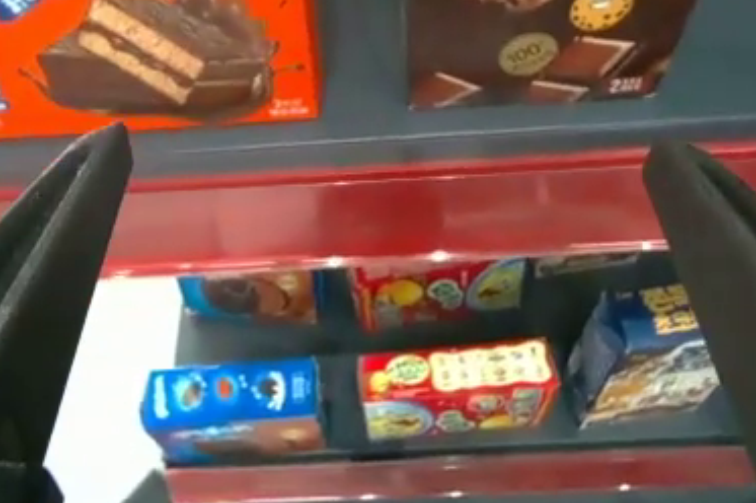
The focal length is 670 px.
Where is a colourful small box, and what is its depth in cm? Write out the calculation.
Location: (426, 293)
Endpoints: (355, 299), (521, 288)
Apparent size = √((521 − 355)² + (299 − 288)²) = 166 px
Real size ≈ 14.7 cm
Depth = focal length × real size / apparent size = 670 × 14.7 / 166 = 59.3 cm
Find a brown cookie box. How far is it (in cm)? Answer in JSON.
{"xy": [517, 41], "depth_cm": 21.6}
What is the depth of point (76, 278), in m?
0.101
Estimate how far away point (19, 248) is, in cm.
9.3
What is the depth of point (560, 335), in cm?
58.8
